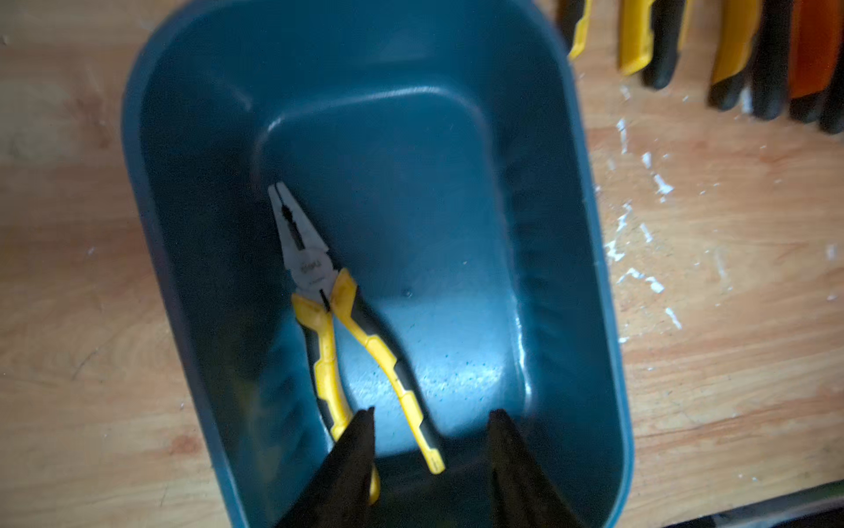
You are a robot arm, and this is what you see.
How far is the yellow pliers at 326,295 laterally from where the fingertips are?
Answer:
Should be 5.1 centimeters to the left.
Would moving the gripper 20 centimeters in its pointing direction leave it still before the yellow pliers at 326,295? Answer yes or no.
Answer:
No.
